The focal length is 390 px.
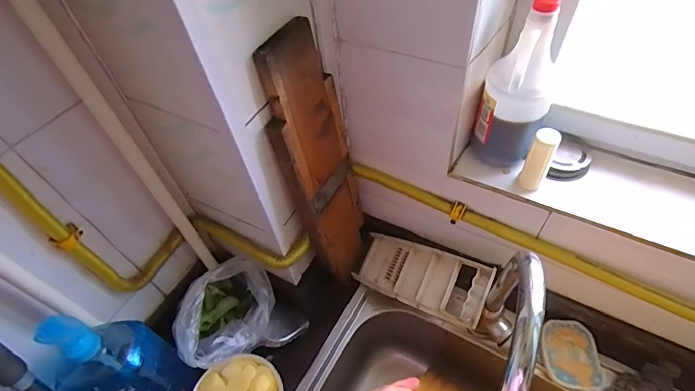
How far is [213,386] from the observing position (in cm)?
57.0

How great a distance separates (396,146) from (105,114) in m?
0.417

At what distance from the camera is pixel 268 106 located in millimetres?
450

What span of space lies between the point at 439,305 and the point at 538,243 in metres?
0.174

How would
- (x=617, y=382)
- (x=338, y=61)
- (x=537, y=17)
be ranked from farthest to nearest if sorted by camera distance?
(x=617, y=382) > (x=338, y=61) > (x=537, y=17)

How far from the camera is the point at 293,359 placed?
66.5 centimetres

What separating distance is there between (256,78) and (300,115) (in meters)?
0.075

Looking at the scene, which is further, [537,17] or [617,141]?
[617,141]

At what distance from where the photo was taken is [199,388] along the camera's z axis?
57.2cm

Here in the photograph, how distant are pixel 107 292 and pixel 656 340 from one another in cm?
83.2

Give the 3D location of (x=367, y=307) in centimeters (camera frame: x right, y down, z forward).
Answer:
(3.8, 20.5, 71.6)

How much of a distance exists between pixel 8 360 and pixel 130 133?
292 millimetres

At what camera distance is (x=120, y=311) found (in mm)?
605

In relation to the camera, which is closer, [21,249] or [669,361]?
[21,249]

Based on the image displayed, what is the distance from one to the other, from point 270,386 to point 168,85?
0.438 m

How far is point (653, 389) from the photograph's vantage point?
1.894 feet

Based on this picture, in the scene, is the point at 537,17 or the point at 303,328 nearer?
the point at 537,17

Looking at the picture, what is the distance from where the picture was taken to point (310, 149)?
1.683 ft

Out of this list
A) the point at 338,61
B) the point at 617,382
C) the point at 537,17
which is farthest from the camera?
the point at 617,382

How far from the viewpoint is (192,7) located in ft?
1.046

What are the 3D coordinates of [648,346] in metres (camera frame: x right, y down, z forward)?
(0.464, 0.233, 0.601)

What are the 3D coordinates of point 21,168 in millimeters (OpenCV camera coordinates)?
(-360, -30, 430)

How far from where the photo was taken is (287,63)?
1.391ft
